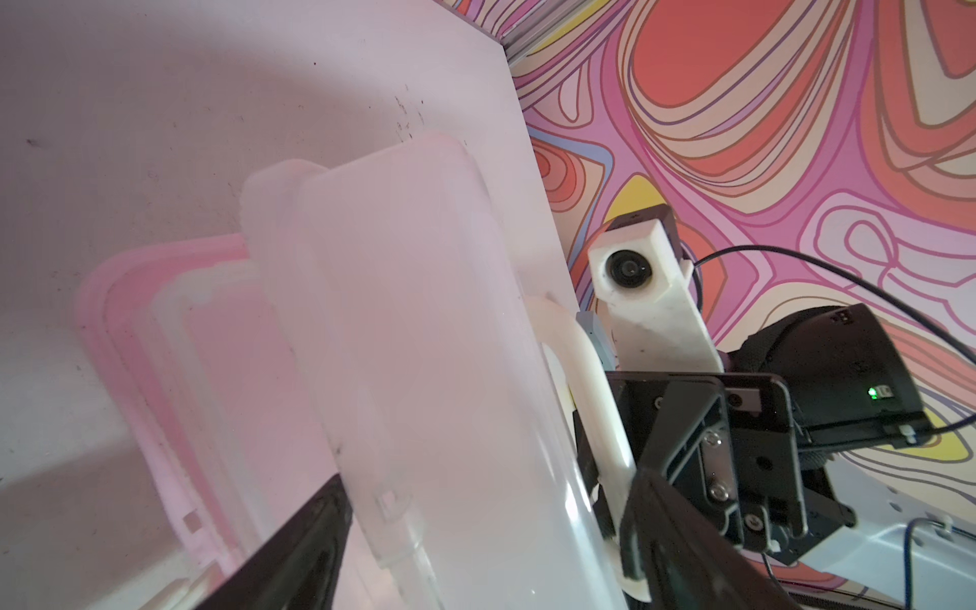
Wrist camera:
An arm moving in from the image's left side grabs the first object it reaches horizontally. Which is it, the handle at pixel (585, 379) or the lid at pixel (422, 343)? The lid.
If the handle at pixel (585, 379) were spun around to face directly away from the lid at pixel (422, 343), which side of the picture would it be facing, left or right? Right.
